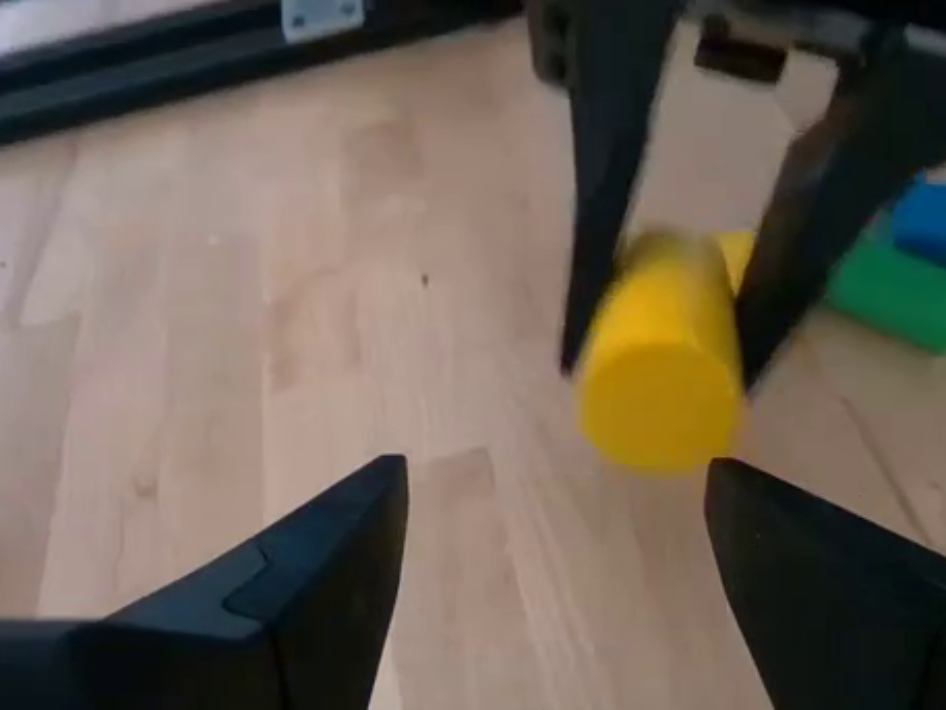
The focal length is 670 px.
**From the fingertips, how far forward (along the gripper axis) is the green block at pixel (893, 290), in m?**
Approximately 0.15 metres

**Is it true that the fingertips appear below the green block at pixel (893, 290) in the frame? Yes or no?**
Yes

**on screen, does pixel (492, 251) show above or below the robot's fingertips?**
Above

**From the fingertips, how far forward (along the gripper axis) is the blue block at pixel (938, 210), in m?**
Approximately 0.17 metres

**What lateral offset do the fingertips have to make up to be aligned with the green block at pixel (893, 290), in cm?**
14 centimetres to the right

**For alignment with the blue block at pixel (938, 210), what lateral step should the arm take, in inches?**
6 inches to the right

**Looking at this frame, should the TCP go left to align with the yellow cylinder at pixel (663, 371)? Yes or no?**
No

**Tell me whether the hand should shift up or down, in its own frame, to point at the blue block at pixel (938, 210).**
Up

